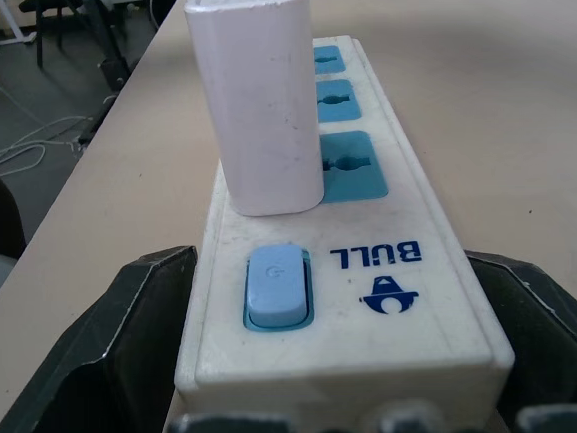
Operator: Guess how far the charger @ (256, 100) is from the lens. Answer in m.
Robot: 0.075 m.
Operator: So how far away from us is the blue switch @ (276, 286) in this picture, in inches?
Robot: 2.8 in.
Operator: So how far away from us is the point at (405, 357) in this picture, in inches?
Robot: 2.5 in.
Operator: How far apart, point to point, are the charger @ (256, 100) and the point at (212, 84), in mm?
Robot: 9 mm.
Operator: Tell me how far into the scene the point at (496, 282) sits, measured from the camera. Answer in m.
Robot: 0.078 m.
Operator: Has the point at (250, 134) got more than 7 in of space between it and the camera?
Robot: No.
